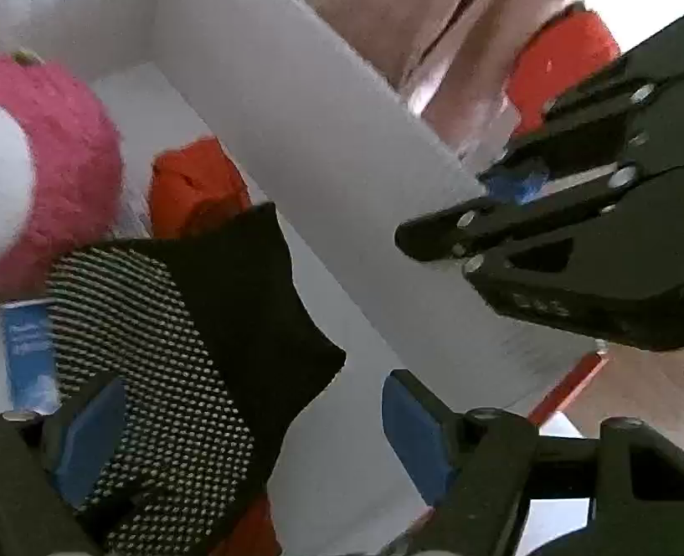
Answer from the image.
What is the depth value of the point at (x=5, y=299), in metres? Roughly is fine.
0.26
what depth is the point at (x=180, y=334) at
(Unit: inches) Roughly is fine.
9
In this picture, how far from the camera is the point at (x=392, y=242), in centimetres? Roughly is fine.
28
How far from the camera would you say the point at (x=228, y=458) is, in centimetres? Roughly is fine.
22
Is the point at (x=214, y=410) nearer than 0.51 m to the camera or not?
Yes
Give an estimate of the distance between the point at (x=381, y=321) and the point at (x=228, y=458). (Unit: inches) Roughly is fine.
5
